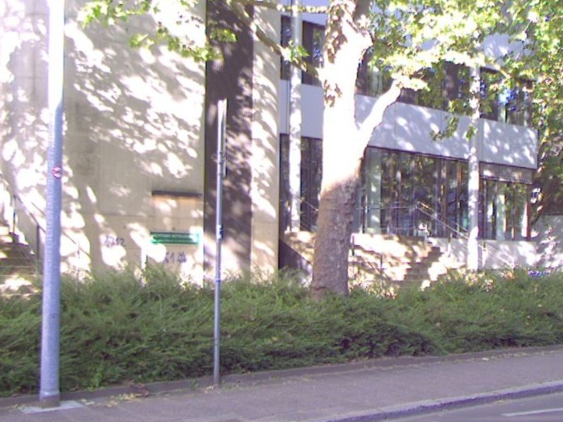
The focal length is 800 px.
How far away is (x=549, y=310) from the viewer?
550 inches

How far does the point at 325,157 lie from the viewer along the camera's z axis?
11.4 metres

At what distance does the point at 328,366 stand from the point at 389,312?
150 centimetres

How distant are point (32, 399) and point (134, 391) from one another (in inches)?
42.3

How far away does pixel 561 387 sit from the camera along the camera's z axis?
10.2 meters

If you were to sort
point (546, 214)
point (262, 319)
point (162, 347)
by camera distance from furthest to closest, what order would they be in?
point (546, 214) > point (262, 319) > point (162, 347)

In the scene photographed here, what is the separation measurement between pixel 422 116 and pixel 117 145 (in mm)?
15545

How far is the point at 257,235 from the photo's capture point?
19.6m

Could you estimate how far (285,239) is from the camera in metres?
21.3

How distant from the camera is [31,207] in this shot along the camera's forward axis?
1687 cm

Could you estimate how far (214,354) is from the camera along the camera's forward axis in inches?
373

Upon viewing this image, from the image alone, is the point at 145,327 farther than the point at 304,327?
No

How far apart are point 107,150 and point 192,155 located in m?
2.05

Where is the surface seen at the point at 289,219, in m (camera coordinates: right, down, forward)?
(0.24, 0.23, 21.32)

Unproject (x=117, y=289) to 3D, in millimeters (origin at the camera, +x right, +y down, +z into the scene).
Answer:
(-2096, 983, 10391)

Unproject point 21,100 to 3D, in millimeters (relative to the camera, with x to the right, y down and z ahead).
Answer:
(-5352, -2191, 17018)

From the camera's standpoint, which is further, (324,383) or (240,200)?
(240,200)

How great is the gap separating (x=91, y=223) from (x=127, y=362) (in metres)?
8.50

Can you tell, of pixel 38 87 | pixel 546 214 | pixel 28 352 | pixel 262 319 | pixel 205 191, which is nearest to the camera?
pixel 28 352

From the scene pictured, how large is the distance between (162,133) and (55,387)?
35.1 feet

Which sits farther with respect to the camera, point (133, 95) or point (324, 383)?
point (133, 95)

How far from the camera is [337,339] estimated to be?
10.6 m

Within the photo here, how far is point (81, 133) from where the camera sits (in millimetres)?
17080
